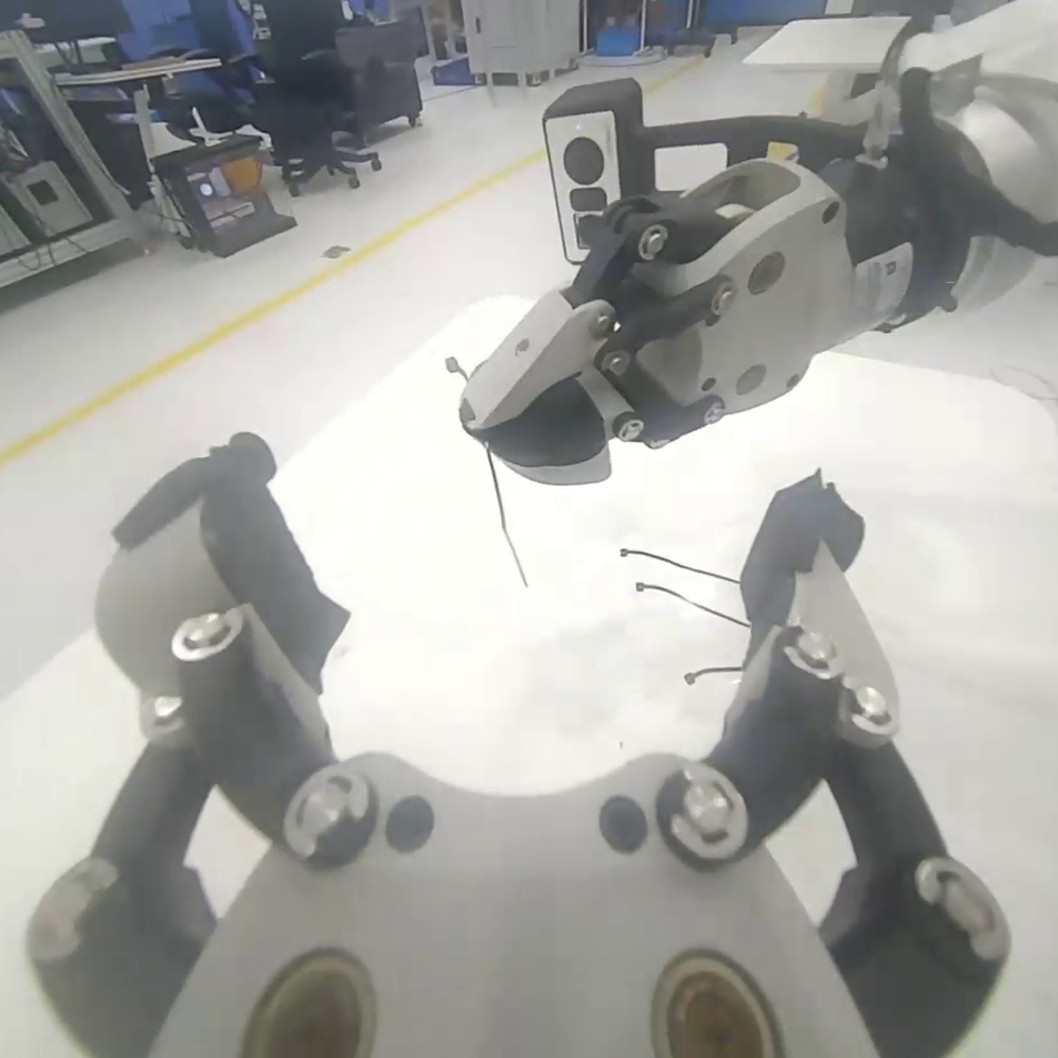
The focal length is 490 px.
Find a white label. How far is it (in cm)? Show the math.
Location: (883, 278)
Edges: (855, 299), (909, 274)
Size in the image = √((909 - 855)² + (299 - 274)²) = 60 px
Physical size ≈ 1.8 cm
Distance from the camera = focal length · physical size / size in the image = 490 · 1.8 / 60 = 14.7 cm
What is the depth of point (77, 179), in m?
2.36
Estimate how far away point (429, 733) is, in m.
0.29
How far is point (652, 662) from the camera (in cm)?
30.9
